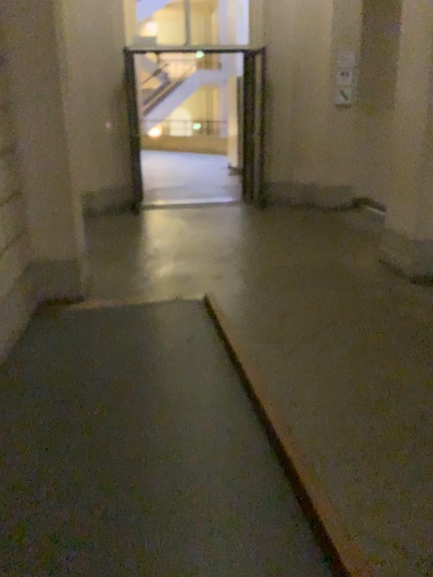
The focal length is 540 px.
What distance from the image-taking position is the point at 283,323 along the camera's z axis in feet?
12.1

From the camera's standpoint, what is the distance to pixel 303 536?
1.57m

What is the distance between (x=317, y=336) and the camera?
11.4 feet

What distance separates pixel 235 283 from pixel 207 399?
81.6 inches

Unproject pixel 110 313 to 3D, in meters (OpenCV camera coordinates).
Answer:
(-0.74, 0.17, 3.74)

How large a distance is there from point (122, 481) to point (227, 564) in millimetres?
521

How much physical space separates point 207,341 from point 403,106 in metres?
2.57

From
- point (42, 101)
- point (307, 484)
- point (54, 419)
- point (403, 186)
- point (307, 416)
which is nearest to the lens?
point (307, 484)

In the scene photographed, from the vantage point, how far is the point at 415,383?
289cm

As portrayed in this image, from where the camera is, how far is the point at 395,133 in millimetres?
4360

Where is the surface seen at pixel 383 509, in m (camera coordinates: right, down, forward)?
(0.62, 0.82, 2.02)

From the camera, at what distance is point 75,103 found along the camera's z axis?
450cm

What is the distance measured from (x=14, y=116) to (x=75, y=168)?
2.67ft

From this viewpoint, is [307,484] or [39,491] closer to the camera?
[307,484]

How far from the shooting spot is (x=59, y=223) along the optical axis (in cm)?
400

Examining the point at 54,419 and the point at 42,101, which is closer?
the point at 54,419

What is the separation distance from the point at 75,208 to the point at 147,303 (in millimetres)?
908

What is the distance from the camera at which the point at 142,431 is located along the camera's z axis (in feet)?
7.14

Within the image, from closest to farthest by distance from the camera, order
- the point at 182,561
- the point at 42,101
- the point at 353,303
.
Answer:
the point at 182,561 → the point at 42,101 → the point at 353,303

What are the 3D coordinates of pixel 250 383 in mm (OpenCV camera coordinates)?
(151, 425, 2416)

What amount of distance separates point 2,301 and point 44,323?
0.58 metres

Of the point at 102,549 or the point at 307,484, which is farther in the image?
the point at 307,484

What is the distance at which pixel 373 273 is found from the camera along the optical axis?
465 cm
